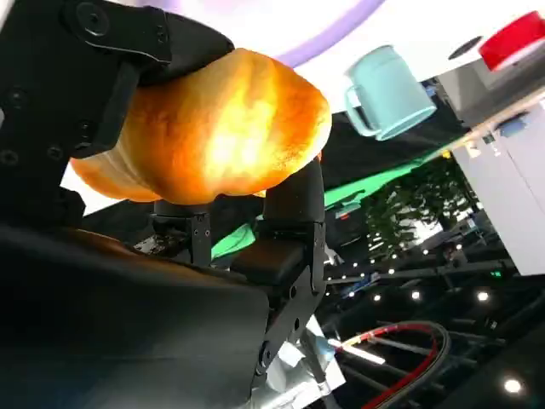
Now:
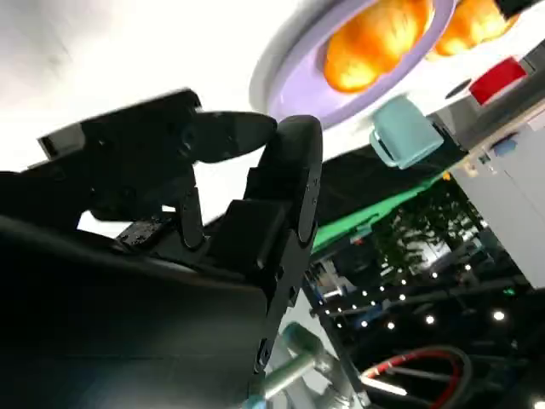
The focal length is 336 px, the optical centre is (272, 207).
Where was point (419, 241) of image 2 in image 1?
[413, 218]
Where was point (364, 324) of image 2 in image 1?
[352, 294]
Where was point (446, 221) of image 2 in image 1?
[442, 201]
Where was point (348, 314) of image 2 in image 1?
[337, 284]
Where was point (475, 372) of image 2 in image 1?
[453, 348]
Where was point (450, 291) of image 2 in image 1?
[438, 269]
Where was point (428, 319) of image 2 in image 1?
[414, 294]
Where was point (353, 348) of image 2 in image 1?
[338, 317]
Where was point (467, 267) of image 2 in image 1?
[459, 246]
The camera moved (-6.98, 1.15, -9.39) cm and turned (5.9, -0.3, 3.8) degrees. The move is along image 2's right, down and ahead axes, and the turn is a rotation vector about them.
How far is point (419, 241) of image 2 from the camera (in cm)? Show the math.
Same point in image 1: (413, 218)
Lens distortion: small
Without the rotation = (413, 218) rotated by (-5.9, 0.3, -3.8) degrees = (418, 243)
Shift in y = 243 - 241 = 2 px, too small to triangulate
Estimated depth ≈ 411.1 cm
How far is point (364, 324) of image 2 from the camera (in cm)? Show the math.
Same point in image 1: (352, 294)
Lens distortion: small
Without the rotation = (352, 294) rotated by (-5.9, 0.3, -3.8) degrees = (363, 326)
Shift in y = 326 - 324 = 2 px, too small to triangulate
Estimated depth ≈ 541.8 cm
